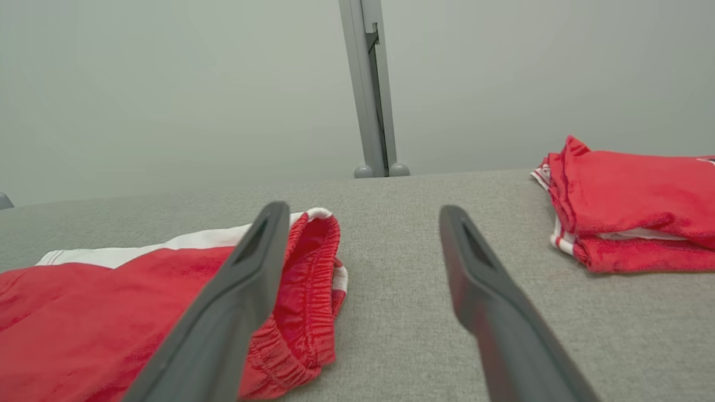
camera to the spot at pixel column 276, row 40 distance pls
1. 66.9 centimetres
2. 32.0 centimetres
1

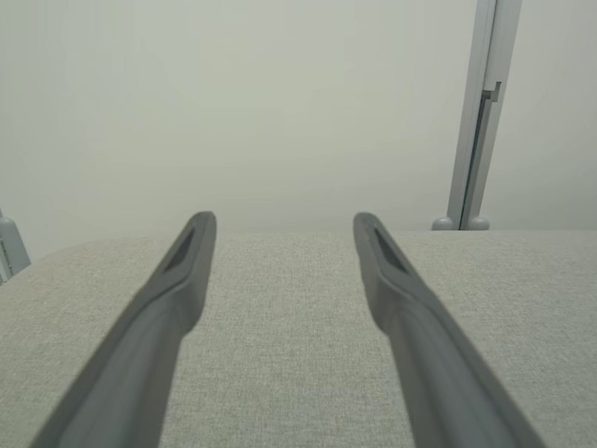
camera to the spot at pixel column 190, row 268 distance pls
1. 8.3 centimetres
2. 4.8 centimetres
1

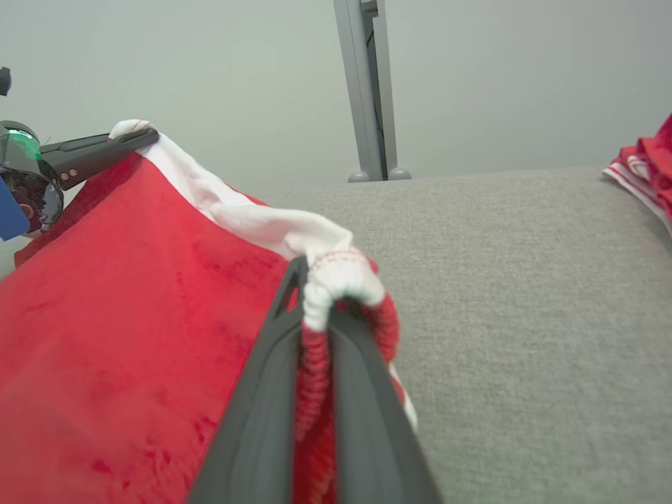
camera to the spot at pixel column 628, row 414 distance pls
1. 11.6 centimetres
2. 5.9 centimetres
1

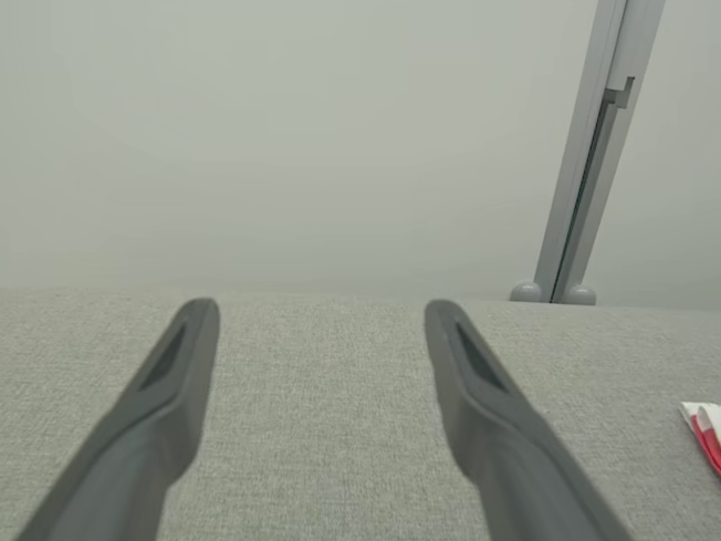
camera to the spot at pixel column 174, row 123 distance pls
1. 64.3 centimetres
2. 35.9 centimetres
1

